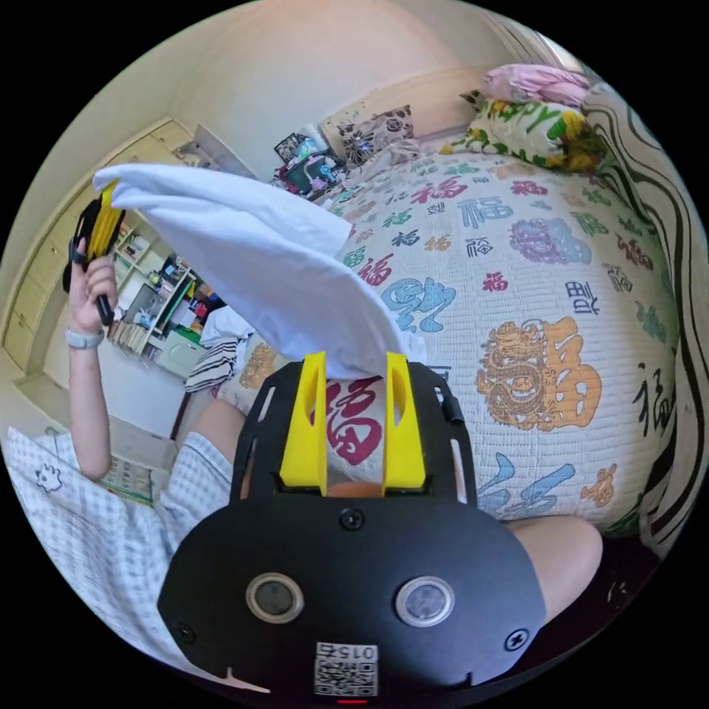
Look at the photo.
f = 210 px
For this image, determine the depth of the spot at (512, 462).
21.0 cm
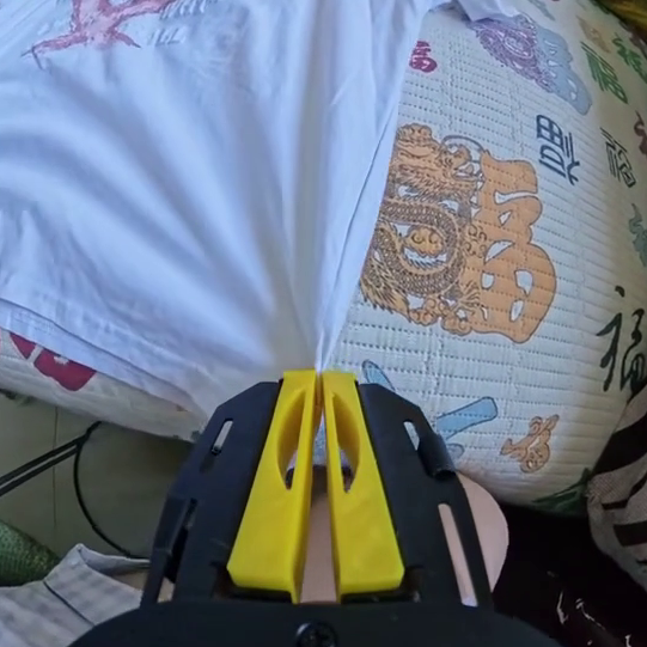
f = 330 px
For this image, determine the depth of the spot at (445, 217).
26.1 cm
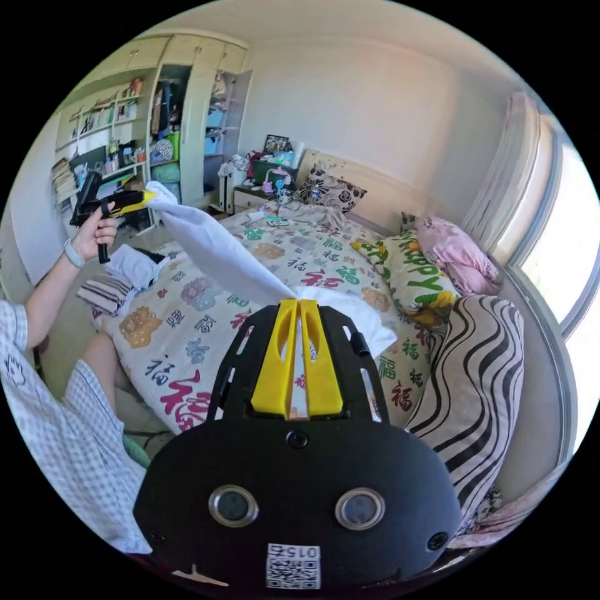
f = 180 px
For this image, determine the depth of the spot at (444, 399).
38.4 cm
